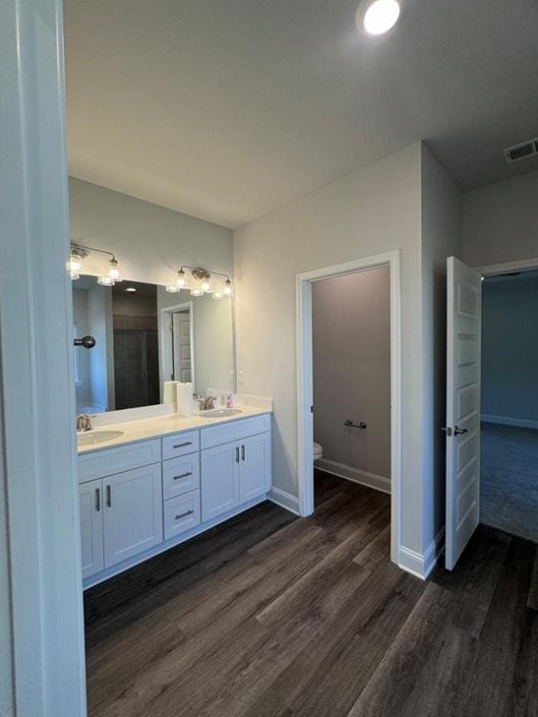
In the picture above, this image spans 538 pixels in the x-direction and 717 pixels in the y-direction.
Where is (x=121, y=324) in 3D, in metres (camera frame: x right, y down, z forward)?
(-1.23, -0.29, 2.65)

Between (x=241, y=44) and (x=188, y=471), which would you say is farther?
(x=188, y=471)

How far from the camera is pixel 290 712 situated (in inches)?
51.4

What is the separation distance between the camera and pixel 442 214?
2233 mm

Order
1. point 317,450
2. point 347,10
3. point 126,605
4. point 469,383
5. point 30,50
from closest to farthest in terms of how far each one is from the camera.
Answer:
point 30,50, point 347,10, point 126,605, point 469,383, point 317,450

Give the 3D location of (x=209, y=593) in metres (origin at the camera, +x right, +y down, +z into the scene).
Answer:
(-0.35, 1.42, 1.92)

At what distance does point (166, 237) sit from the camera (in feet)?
9.36

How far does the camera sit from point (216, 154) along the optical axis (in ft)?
6.77

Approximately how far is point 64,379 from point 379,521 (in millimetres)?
2801

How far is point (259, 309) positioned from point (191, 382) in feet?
3.16

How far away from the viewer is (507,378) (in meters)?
5.73

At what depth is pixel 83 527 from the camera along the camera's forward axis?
75.8 inches

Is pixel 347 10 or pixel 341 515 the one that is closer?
pixel 347 10

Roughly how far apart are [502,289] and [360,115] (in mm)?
5402

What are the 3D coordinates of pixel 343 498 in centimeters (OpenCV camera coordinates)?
(72, 134, 304)

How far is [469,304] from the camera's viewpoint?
228 cm

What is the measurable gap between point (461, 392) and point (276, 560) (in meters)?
1.72

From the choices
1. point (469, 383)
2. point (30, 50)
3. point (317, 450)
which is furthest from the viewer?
point (317, 450)

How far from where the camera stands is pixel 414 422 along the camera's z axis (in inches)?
79.6

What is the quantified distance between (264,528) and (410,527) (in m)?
1.12

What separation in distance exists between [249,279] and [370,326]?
52.0 inches

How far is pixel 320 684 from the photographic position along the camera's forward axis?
140cm

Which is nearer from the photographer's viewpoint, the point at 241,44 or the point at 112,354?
the point at 241,44
